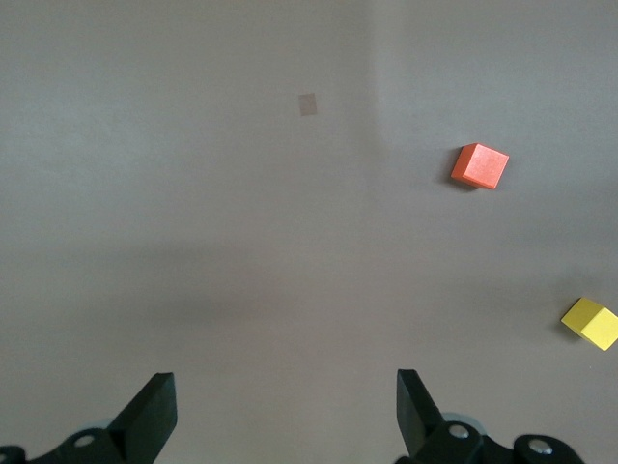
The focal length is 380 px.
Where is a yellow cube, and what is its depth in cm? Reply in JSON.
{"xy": [589, 318], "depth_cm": 54.0}
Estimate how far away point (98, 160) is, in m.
0.549
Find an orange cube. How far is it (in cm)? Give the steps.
Position in the image: (479, 166)
Edges: (459, 157), (500, 175)
Span in pixels = sqrt((500 - 459)^2 + (175 - 157)^2) = 45 px
Real span: about 5.8 cm
Distance from the camera = focal length * real span / span in pixels = 380 * 5.8 / 45 = 49.0 cm
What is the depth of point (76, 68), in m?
0.529
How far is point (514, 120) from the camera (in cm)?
53.4
